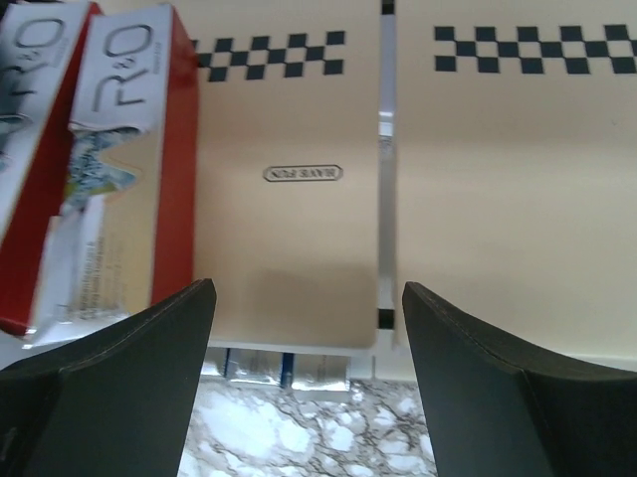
The spot at pixel (421, 240) appears at a camera distance of 18 centimeters.
The nearer to the camera, of the spot at pixel (146, 311) and the beige board at (289, 230), is the spot at pixel (146, 311).
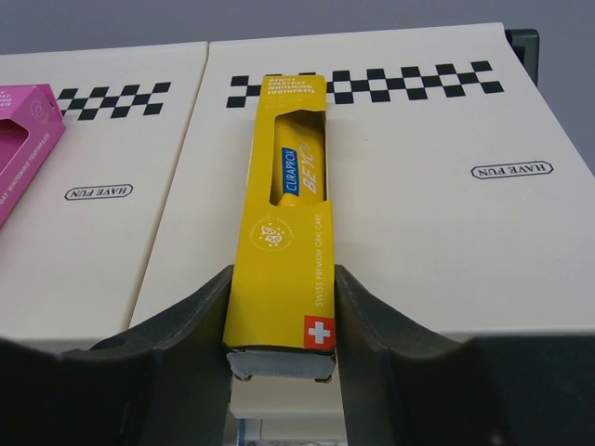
The spot at pixel (49, 92) appears at a camera distance of 24 centimeters.
The nearer to the camera, of the yellow toothpaste at (284, 223) and the spot at pixel (102, 382), is the spot at pixel (102, 382).
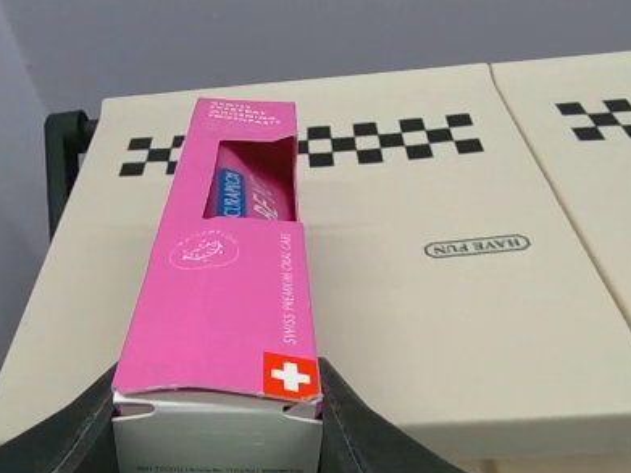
The pink carton at (220, 291) appears at a camera distance of 13 centimeters.
The nearer to the camera, of the spot at pixel (399, 367) and the spot at pixel (126, 425), is the spot at pixel (126, 425).
